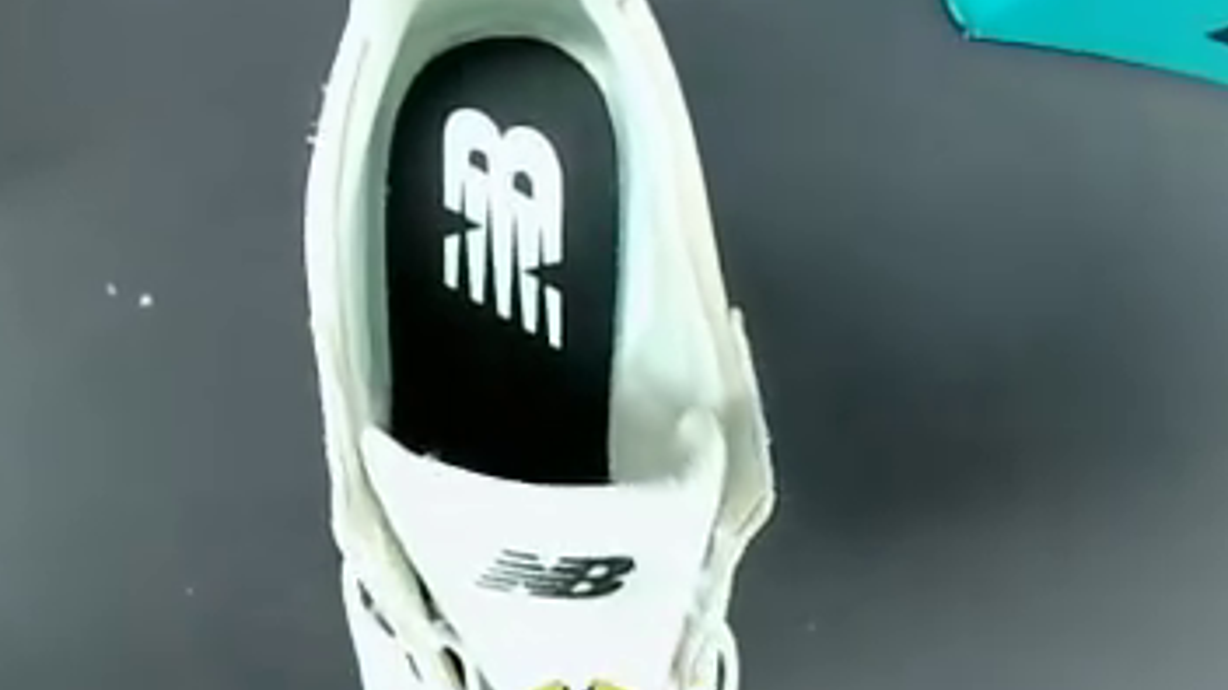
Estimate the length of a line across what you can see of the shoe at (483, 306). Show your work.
Real size: about 8.0 cm
Edge pixels: (311, 325), (722, 281)
Size in the image = sqrt((722 - 311)^2 + (325 - 281)^2) = 413 px
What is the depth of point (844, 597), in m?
0.242
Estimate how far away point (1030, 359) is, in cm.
23.7
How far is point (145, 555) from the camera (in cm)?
22.3
